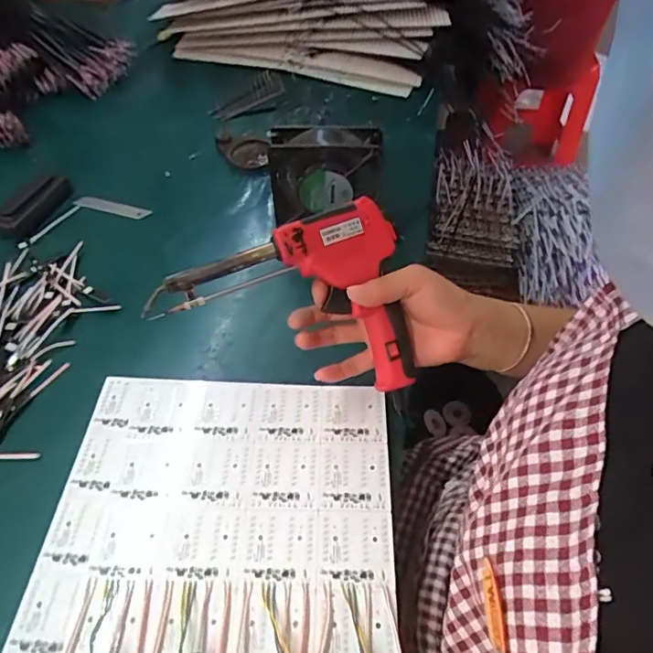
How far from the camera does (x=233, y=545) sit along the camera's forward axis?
388 millimetres

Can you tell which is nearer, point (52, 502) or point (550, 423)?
point (550, 423)

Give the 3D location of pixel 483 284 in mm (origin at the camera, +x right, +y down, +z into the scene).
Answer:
(320, -85, 1042)

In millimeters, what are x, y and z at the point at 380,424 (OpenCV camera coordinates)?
(47, 86, 445)

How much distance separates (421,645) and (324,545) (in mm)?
113

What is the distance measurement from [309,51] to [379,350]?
600 millimetres

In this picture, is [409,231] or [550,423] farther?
[409,231]

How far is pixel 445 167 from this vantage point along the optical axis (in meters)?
1.090

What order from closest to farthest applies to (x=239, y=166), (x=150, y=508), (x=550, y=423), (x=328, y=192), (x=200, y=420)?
(x=550, y=423) → (x=150, y=508) → (x=200, y=420) → (x=328, y=192) → (x=239, y=166)

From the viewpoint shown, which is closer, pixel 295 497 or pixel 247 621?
pixel 247 621

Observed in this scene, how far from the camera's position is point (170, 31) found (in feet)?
2.616

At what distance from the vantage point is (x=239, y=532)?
15.49 inches

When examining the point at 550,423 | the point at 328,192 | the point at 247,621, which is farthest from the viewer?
the point at 328,192

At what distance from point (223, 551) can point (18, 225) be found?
453 mm

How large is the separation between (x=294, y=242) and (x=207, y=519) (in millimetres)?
225

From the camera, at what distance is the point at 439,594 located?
1.353 ft

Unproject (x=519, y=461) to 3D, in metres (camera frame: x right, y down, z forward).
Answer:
(0.099, 0.069, 0.262)

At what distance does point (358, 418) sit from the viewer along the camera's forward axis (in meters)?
0.450

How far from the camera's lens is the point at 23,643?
353 millimetres

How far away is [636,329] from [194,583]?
0.333 metres

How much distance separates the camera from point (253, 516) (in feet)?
1.313

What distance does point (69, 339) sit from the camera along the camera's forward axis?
515mm

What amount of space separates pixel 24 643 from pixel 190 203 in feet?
1.559
